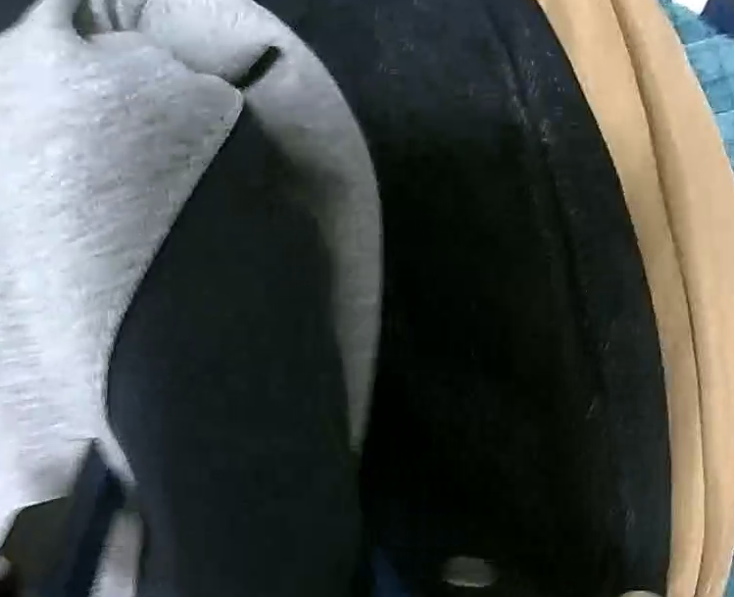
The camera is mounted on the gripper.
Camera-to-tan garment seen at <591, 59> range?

It's roughly 11.4 centimetres from the lens.

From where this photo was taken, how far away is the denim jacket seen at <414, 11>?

The camera is 11.9 centimetres from the denim jacket seen at <414, 11>.

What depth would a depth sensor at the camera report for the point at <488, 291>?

It's about 11.4 centimetres away.

